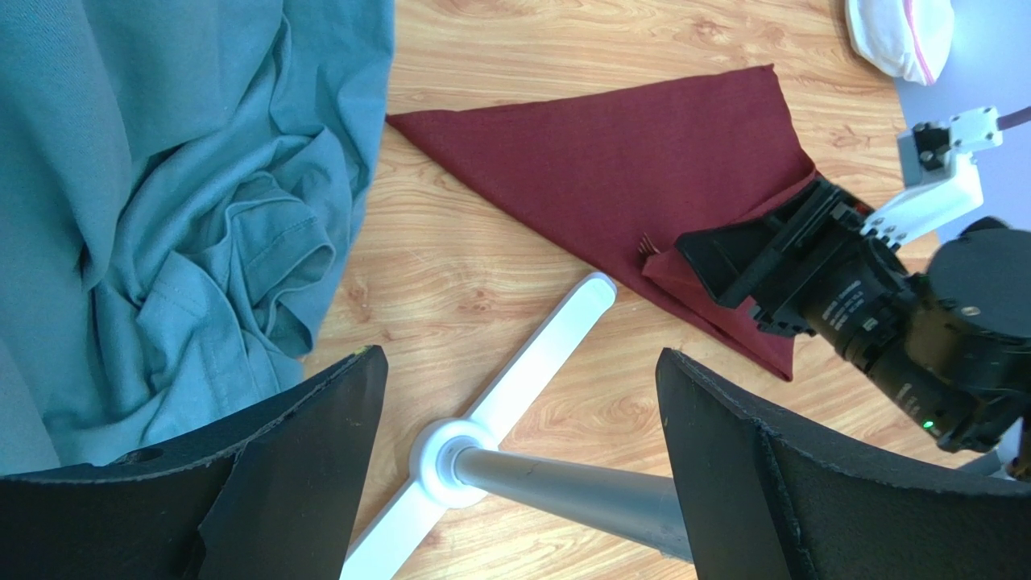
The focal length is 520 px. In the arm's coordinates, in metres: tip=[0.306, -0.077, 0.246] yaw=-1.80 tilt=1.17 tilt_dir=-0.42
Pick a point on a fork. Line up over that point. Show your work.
Fork: at (646, 245)
Where the gripper would land: (378, 401)
Error right in the picture ~ 0.231 m
Error up in the picture ~ 0.149 m
Picture right, in the arm's axes = (cos(yaw), sin(yaw)) = (cos(-1.80), sin(-1.80)) = (-0.227, -0.974)
Picture up, in the arm's axes = (-sin(yaw), cos(yaw)) = (0.974, -0.227)
Move = error right * picture right + error up * picture up = 0.231 * (-0.227, -0.974) + 0.149 * (0.974, -0.227) = (0.093, -0.259) m
Goal = tip + move = (0.306, -0.077) + (0.093, -0.259) = (0.399, -0.336) m
Distance to move = sqrt(0.093**2 + (-0.259)**2) = 0.275 m
Lined up before moving (within 0.02 m)? 0.275 >= 0.02, so no
